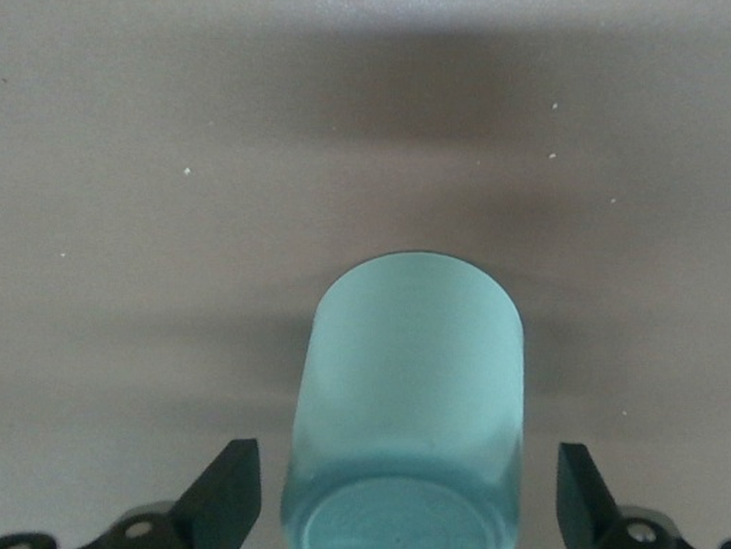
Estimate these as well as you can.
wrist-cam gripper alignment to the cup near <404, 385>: 0 cm to the left, 3 cm up
